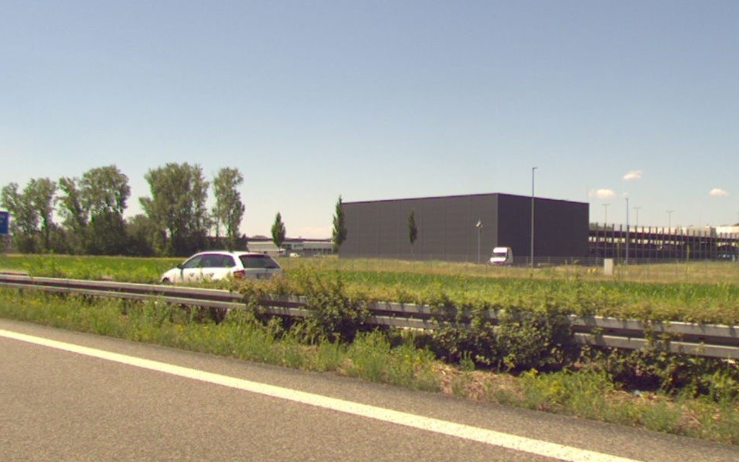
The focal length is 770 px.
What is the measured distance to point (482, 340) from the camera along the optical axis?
903 centimetres

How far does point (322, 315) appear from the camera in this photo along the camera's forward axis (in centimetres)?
1094

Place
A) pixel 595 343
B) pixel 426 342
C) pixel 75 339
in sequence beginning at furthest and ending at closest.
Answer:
pixel 75 339
pixel 426 342
pixel 595 343

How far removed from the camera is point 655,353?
746 cm

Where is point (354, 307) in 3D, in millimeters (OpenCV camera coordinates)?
(-186, 1032, 10697)

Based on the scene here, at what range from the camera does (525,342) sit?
8.47 metres

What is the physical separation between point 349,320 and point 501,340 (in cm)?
267

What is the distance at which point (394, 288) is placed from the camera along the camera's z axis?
439 inches

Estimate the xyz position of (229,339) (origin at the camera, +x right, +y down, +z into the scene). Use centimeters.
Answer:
(-204, 155, 1159)

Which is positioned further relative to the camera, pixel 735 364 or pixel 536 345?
pixel 536 345

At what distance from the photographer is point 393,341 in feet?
34.6

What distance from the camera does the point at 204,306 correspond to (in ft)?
44.9

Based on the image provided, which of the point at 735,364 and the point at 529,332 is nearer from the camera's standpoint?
the point at 735,364

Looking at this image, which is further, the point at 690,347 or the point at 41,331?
the point at 41,331

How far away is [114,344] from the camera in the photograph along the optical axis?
12.1 metres

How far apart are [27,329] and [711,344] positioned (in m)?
11.8

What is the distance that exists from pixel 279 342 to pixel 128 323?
4.73m

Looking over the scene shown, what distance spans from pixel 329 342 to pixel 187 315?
3.73 m

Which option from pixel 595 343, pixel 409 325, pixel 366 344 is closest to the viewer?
pixel 595 343

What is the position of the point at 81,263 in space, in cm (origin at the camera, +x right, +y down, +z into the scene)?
(-654, 74, 1834)

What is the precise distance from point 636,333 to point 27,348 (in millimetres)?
8950

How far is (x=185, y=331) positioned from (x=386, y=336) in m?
3.37

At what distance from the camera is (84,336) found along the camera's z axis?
44.8 ft
